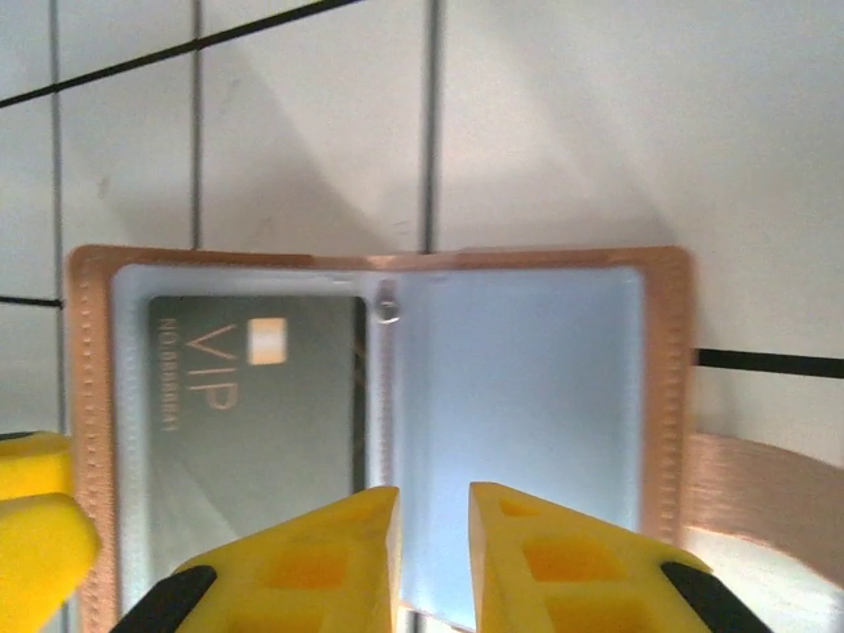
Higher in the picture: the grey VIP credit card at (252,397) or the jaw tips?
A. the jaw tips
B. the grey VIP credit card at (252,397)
B.

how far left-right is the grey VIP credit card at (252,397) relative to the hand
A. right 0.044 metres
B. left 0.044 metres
B.

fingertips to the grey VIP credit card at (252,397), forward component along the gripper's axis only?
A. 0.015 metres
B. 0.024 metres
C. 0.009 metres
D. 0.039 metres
D.

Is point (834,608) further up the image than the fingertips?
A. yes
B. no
B.

